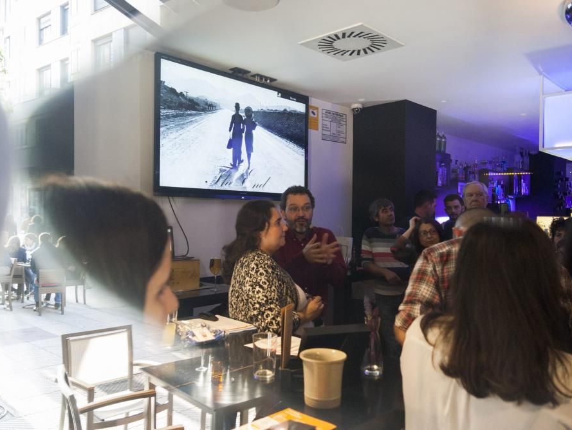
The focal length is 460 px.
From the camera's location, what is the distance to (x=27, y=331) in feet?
0.88

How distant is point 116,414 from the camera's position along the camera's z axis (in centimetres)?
206

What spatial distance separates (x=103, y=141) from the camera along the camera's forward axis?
25cm

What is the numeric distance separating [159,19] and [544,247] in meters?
1.22

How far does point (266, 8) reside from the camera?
2.20 m

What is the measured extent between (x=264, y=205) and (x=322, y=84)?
2.57m

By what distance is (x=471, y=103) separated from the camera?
4.80 meters

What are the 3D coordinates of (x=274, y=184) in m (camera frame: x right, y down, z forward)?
(-0.10, -0.26, 3.93)

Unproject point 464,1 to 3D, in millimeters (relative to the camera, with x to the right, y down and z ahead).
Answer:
(966, -1150, 2464)

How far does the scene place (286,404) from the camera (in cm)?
141

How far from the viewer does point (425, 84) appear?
407cm

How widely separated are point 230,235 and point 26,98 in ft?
11.9

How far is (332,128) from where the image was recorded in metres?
4.80

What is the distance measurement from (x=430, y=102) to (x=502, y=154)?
158 inches

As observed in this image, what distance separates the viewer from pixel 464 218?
1.55 meters

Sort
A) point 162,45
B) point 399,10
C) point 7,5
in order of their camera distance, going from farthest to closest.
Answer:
point 399,10, point 162,45, point 7,5

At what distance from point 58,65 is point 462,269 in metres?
1.18

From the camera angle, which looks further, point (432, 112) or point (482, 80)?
point (432, 112)

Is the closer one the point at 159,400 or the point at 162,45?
the point at 162,45

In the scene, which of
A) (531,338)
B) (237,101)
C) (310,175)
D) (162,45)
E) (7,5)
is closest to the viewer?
(7,5)

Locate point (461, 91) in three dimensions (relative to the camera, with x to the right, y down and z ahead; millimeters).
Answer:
(1670, -1168, 4340)

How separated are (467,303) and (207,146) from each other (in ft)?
7.92

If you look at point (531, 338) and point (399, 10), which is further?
point (399, 10)
